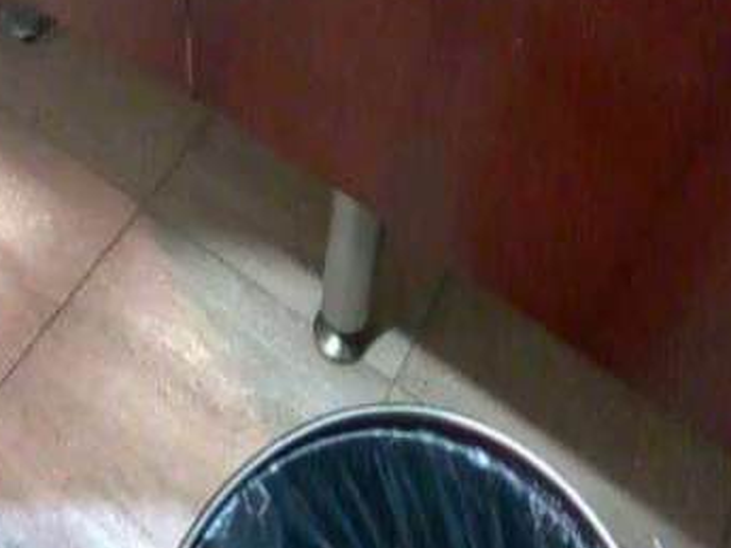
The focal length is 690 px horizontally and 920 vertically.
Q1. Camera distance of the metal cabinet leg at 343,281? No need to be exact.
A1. roughly 68 cm

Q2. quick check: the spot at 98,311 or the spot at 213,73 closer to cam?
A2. the spot at 213,73

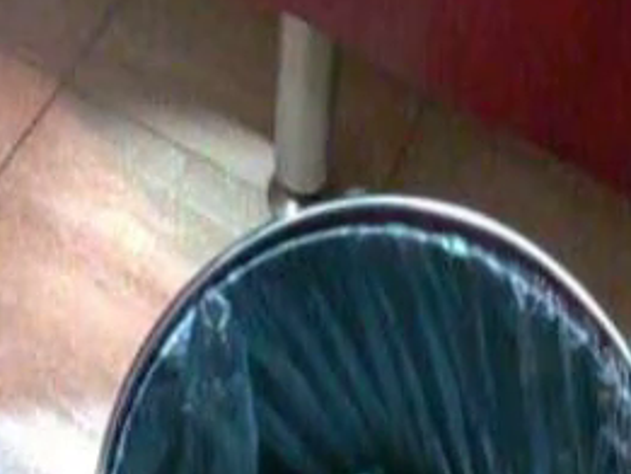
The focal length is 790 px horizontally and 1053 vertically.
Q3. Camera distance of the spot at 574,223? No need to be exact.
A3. roughly 75 cm

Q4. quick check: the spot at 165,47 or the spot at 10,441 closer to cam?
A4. the spot at 10,441

